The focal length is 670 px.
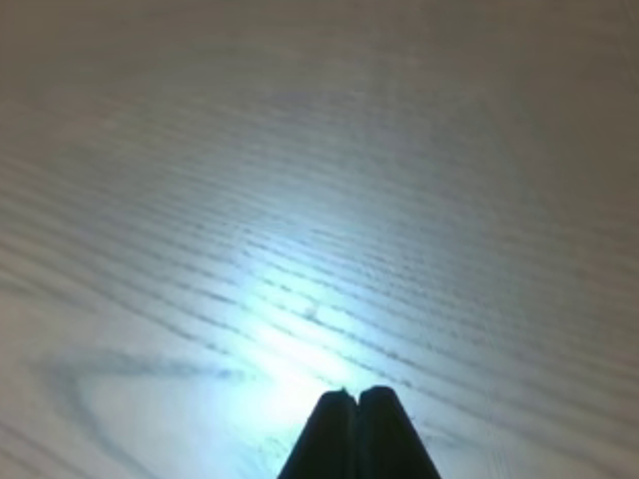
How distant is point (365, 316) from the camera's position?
0.255 metres

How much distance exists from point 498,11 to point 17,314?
245 millimetres

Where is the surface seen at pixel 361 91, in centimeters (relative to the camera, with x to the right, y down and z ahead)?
(1.5, -5.4, 23.7)

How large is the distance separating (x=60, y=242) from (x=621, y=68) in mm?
235

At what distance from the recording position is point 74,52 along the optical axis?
0.895 feet

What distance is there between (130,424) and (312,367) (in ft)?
0.306

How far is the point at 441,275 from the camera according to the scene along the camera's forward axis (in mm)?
242

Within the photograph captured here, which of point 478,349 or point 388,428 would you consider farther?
point 478,349

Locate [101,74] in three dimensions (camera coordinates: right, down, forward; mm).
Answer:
(-88, -67, 271)

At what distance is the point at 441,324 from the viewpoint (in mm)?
245

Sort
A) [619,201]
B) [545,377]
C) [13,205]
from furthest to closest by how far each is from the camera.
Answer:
1. [13,205]
2. [545,377]
3. [619,201]

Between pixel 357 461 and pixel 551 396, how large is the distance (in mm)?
182

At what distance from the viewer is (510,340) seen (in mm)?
238

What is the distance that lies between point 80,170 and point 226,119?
0.072 metres

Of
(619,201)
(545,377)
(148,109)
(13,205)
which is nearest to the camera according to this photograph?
(619,201)

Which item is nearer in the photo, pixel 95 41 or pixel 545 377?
pixel 545 377

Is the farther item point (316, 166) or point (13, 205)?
point (13, 205)

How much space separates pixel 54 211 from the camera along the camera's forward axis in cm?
29.2

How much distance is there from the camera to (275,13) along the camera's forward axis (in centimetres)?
24.2

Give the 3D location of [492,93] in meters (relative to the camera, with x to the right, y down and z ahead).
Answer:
(0.059, -0.050, 0.222)

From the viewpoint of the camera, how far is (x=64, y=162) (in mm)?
285

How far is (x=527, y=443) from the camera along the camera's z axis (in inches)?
9.61
